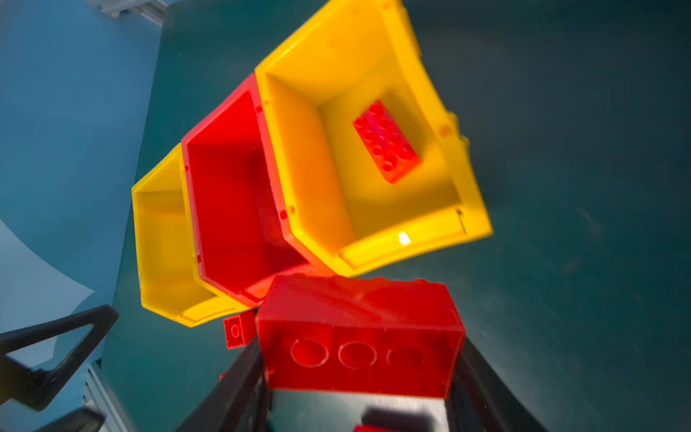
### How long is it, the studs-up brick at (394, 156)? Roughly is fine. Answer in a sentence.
The object referred to as the studs-up brick at (394, 156) is roughly 6 centimetres long.

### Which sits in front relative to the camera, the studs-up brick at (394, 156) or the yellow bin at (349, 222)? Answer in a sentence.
Between the studs-up brick at (394, 156) and the yellow bin at (349, 222), the one closer to the camera is the studs-up brick.

